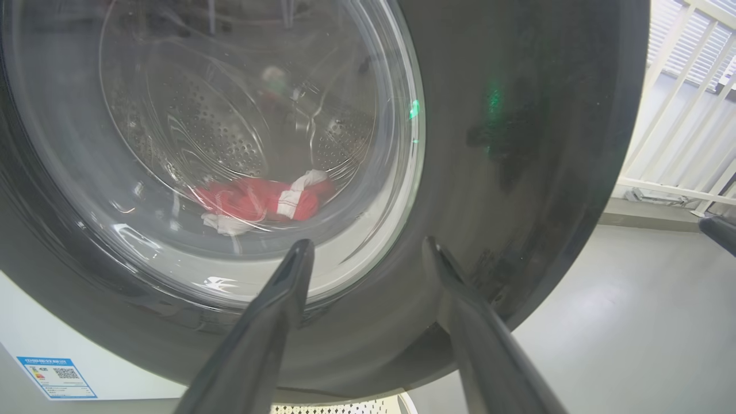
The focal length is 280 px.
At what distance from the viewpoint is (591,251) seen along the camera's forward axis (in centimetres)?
108.2

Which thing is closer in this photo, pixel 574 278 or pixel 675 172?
pixel 574 278

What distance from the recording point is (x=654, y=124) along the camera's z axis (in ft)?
4.248

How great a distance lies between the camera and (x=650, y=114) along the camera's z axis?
1269 mm

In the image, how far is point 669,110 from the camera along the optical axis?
1271 millimetres

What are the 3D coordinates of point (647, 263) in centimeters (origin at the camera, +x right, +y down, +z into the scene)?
(112.2, 24.9, 106.3)

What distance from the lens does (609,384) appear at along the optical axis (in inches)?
23.07

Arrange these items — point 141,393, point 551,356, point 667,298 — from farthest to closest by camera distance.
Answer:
point 667,298 → point 551,356 → point 141,393

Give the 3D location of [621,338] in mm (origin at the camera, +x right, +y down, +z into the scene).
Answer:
(683, 370, 713)

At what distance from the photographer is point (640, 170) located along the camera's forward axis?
4.582ft

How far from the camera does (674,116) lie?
1.289 metres

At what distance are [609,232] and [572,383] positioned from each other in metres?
0.971

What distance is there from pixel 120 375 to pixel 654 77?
6.609 feet

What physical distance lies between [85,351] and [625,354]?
109.3cm

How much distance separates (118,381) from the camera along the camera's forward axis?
1.247 ft

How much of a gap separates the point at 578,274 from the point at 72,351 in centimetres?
127.3

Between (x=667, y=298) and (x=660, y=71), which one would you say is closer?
(x=667, y=298)

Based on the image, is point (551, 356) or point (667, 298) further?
point (667, 298)

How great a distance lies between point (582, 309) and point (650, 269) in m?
0.508

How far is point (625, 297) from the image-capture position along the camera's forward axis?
2.838 feet

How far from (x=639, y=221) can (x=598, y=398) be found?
1.175 metres

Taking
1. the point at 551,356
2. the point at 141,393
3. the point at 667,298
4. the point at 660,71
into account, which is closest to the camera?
the point at 141,393

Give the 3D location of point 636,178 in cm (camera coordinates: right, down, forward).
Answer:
(142.8, -12.1, 141.3)
